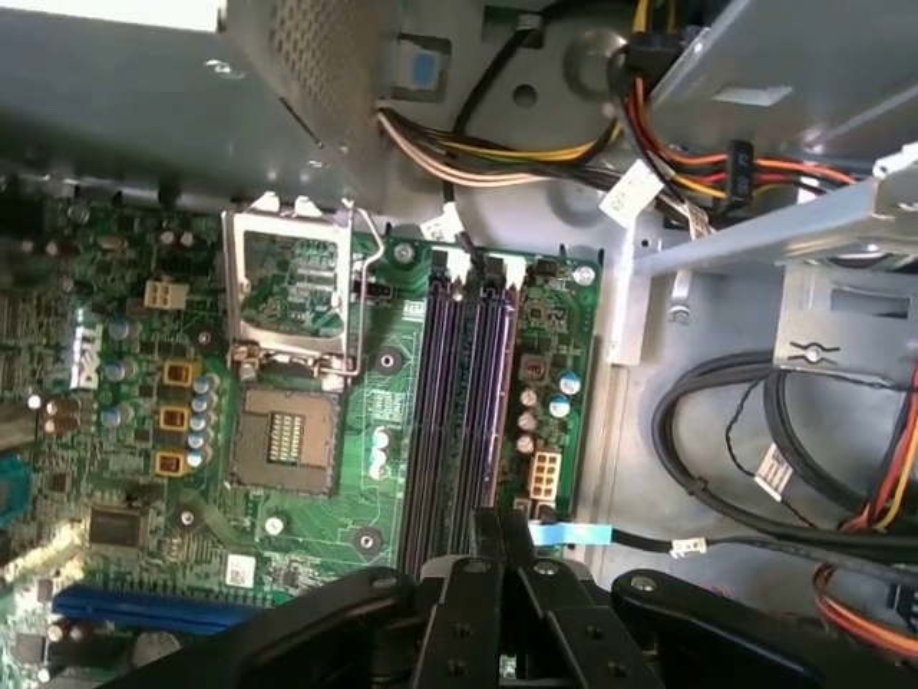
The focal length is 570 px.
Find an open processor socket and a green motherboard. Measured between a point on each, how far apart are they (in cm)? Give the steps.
Open processor socket: pixel (290, 432), depth ≈ 23.0 cm
Green motherboard: pixel (131, 361), depth ≈ 22.8 cm
Gap in the image plane ≈ 7.1 cm
Depth gap = 23.0 - 22.8 = 0.2 cm
Distance = sqrt(gap in the image plane^2 + depth gap^2) = sqrt(7.1^2 + 0.2^2) = 7.1 cm
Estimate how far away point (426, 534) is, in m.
0.23
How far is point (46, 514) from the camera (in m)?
0.23
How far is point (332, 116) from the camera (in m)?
0.15
